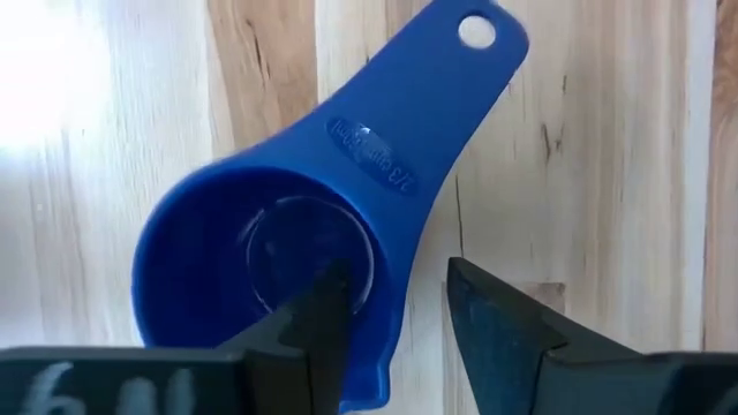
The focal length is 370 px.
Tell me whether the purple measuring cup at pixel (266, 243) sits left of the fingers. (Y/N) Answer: Y
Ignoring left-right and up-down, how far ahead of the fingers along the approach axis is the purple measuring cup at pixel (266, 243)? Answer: 3.0 cm
